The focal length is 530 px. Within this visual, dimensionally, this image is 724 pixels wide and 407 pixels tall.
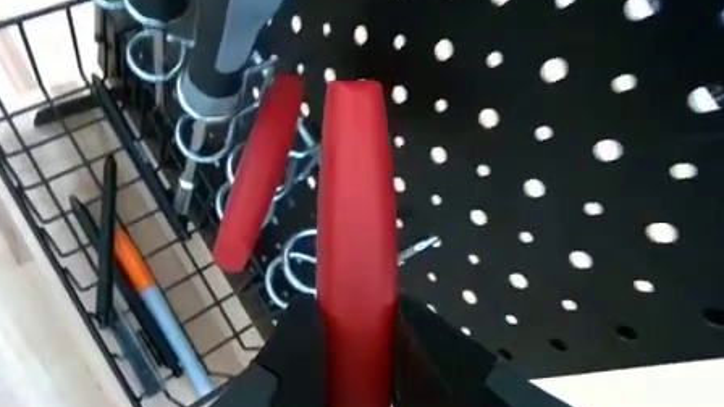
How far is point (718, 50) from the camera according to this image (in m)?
0.12

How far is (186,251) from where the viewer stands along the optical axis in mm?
375

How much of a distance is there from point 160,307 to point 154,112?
5.18 inches

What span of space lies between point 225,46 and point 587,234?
122mm

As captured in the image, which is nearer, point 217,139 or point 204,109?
point 204,109

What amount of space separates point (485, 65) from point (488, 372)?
4.32 inches

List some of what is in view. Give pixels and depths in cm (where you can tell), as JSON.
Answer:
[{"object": "pliers", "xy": [356, 288], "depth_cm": 9.5}, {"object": "orange pen", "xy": [134, 262], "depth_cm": 34.1}, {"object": "ring holders", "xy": [303, 262]}]

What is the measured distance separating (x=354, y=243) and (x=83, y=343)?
1.039 ft

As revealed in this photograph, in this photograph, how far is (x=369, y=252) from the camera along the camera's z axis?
9.7 centimetres

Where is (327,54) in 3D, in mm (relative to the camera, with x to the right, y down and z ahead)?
(-14, -57, 203)

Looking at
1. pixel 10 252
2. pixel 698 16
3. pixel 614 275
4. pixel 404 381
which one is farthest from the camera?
pixel 10 252

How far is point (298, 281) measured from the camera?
289 mm

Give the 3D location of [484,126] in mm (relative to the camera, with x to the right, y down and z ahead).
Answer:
(37, -24, 168)

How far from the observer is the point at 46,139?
365mm

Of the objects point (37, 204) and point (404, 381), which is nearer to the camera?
point (404, 381)

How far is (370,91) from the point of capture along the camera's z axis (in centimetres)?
10.8

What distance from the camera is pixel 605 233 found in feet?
0.50

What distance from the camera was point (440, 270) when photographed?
0.21m
